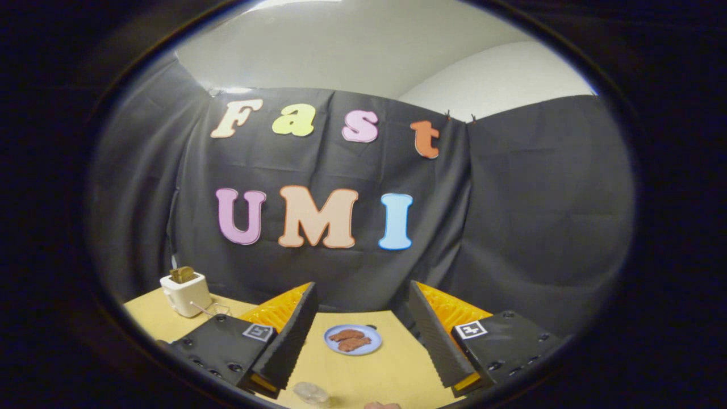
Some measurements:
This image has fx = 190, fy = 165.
Of pixel (518, 178) and pixel (303, 141), the lower depth value goes to pixel (518, 178).
The camera sees pixel (270, 136) at a depth of 78.9 centimetres.
From the viewpoint of this photo, pixel (397, 299) is 83.3 centimetres away.
Pixel (447, 205) is at a depth of 86.6 centimetres.
Subtracting the depth of pixel (435, 251) from that of pixel (411, 84) gives 58.5 centimetres.
